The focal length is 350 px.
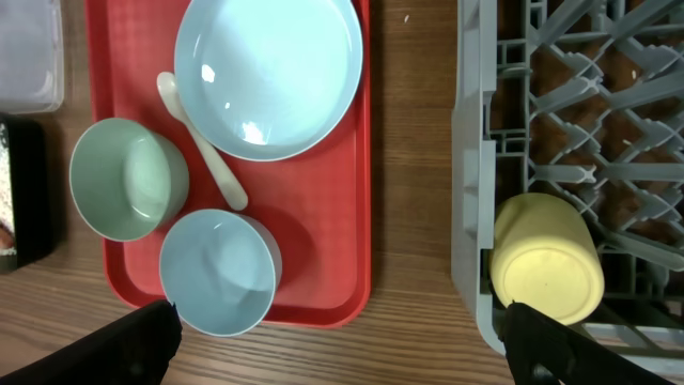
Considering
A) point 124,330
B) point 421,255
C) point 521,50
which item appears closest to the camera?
point 124,330

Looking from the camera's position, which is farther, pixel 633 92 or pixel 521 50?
pixel 521 50

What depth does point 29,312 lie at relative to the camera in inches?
17.24

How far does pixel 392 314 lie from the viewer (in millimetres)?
332

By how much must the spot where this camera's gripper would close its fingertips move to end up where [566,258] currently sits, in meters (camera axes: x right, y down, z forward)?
(0.128, 0.002, 0.098)

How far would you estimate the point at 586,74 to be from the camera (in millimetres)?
256

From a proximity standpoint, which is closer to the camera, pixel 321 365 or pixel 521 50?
pixel 521 50

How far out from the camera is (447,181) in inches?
12.21

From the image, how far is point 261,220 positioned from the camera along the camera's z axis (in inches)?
13.81

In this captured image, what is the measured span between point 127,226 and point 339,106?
254 millimetres

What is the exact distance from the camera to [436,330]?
324mm

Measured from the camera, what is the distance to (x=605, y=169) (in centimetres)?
26.7

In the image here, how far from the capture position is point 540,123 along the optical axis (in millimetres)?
280

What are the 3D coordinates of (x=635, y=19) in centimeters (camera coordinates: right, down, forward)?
(20.2, -11.7, 23.4)

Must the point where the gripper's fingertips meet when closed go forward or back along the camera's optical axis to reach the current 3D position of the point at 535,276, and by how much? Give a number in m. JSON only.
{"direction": "forward", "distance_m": 0.104}

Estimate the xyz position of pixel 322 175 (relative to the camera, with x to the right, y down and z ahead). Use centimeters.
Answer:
(-1.6, -1.5, 33.3)

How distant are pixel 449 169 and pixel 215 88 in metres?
0.241

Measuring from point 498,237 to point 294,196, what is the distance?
7.47 inches

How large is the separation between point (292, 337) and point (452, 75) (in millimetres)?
297

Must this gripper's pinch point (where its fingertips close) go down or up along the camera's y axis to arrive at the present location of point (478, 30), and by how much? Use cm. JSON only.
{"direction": "up", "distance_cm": 13.1}

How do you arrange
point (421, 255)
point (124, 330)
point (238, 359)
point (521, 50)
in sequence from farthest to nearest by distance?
1. point (238, 359)
2. point (421, 255)
3. point (521, 50)
4. point (124, 330)

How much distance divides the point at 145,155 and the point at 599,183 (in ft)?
1.397

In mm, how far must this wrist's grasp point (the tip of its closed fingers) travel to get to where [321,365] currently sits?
295

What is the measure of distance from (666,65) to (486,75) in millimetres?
150

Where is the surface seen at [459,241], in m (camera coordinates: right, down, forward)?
(0.096, 0.039, 0.276)

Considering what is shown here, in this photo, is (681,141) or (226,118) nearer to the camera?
(681,141)

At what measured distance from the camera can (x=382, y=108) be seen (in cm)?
31.7
